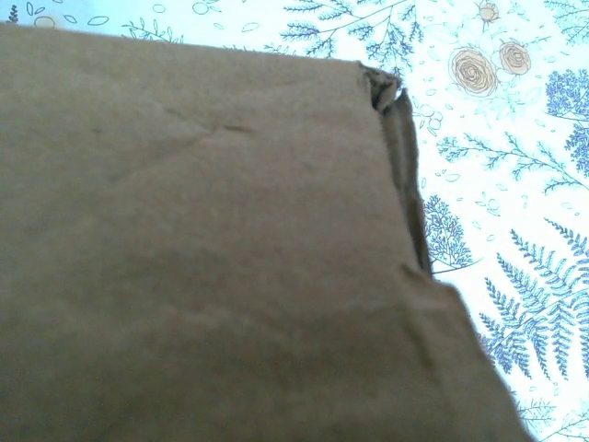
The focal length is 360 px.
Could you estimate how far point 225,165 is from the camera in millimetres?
143

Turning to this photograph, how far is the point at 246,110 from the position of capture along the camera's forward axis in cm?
15.8

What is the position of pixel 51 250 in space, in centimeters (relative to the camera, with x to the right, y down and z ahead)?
(-8.5, 1.0, 12.3)

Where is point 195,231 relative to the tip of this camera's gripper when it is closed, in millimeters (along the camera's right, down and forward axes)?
(-37, -32, 35)

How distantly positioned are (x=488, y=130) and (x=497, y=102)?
24 mm

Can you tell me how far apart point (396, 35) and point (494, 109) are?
83 mm

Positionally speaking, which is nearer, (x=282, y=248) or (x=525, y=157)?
(x=282, y=248)

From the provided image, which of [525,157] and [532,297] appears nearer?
[532,297]

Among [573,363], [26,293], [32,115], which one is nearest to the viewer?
[26,293]

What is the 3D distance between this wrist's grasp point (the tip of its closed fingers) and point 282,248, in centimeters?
4.6

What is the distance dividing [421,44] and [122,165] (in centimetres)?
20.4

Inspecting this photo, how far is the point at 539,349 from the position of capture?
210 mm

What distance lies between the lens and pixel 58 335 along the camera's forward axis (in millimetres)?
111

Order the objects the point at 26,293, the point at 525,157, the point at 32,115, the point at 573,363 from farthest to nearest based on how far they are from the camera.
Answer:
the point at 525,157 → the point at 573,363 → the point at 32,115 → the point at 26,293

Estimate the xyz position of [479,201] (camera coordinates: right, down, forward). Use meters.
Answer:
(0.114, -0.012, 0.222)

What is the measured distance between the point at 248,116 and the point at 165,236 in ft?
0.21

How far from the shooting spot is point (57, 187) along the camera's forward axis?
5.22 inches

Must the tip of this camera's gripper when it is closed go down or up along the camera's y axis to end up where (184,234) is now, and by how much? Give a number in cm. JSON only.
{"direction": "up", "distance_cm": 3.1}

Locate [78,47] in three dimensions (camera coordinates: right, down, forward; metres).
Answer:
(-0.100, -0.079, 0.163)

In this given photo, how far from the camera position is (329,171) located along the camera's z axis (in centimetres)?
15.1

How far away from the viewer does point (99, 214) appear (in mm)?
129

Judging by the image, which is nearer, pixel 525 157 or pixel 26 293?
pixel 26 293

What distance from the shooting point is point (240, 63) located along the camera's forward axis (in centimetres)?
17.2

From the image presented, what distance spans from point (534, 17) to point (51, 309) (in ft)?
1.16

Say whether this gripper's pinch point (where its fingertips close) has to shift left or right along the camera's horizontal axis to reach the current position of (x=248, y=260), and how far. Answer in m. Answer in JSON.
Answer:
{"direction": "left", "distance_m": 0.018}

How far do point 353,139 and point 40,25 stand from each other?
16.8 cm

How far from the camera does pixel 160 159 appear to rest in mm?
141
